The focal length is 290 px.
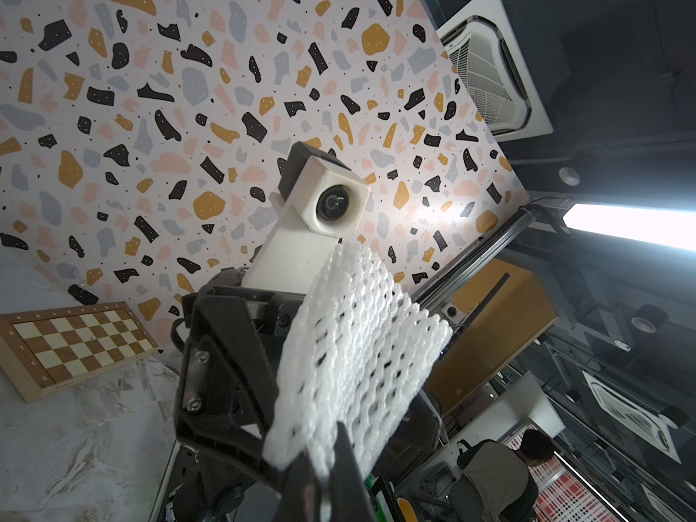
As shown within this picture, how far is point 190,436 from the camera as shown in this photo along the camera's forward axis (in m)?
0.126

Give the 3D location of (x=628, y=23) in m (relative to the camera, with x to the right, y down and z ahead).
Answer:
(1.551, -1.237, 1.788)

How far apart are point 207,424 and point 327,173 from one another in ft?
0.395

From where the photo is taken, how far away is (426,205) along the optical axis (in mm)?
770

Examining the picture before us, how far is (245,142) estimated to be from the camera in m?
0.616

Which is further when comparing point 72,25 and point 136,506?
point 72,25

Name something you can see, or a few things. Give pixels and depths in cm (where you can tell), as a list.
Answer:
- chessboard (69, 343): 42.6 cm
- white foam net (351, 352)

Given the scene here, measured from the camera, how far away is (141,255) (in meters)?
0.600

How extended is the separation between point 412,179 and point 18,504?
0.817 m

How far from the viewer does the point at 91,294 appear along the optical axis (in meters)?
0.584

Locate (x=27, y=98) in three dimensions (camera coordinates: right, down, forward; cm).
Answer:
(-56.3, -26.7, 48.8)

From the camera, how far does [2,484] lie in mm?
286

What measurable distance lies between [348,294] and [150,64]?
66.2 centimetres

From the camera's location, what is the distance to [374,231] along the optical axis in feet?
2.453

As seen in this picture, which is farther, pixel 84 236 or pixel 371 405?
pixel 84 236

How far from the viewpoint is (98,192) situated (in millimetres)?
551

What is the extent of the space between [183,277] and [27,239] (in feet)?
0.926

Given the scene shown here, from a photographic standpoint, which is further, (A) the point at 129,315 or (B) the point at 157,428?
(A) the point at 129,315
